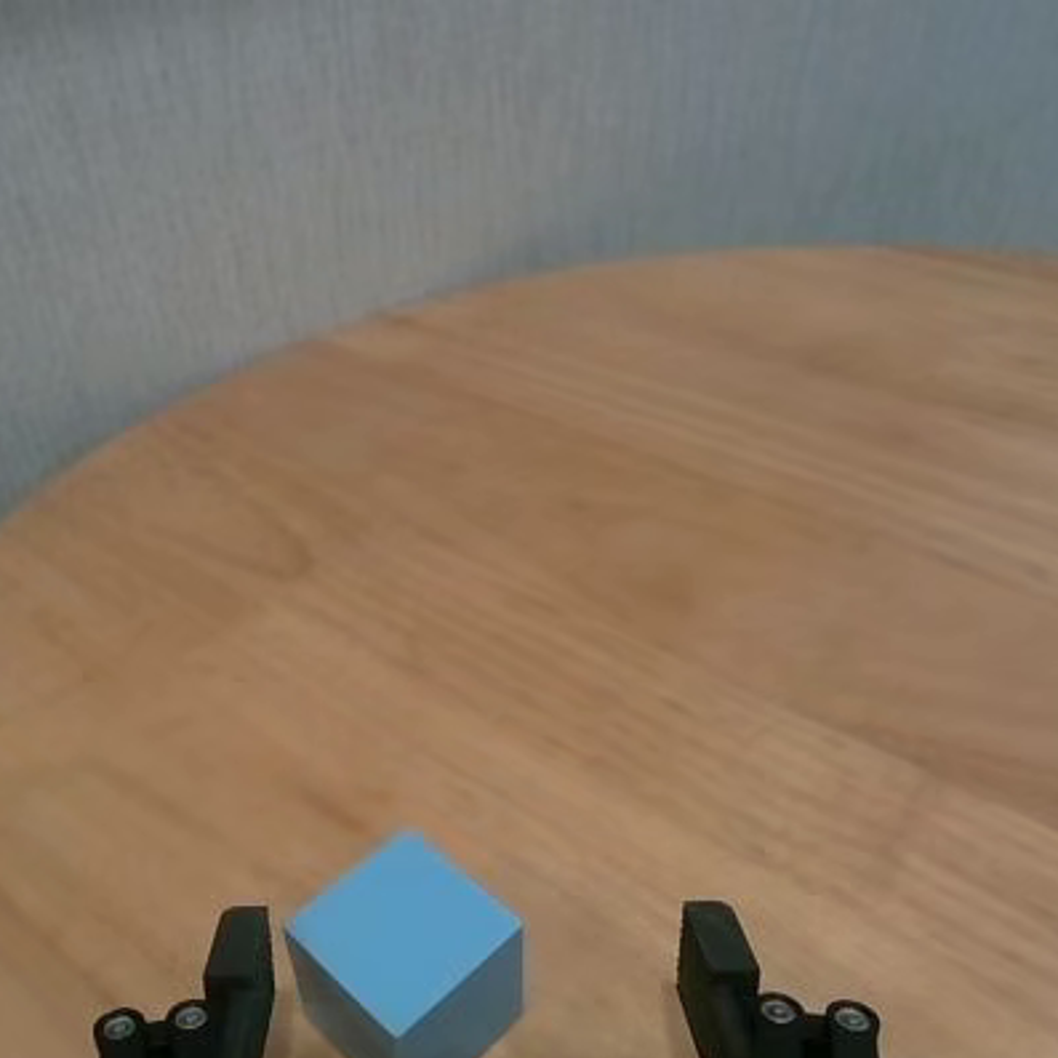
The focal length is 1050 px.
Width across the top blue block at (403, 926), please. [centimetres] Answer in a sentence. The width of the top blue block at (403, 926) is 2.8 centimeters.
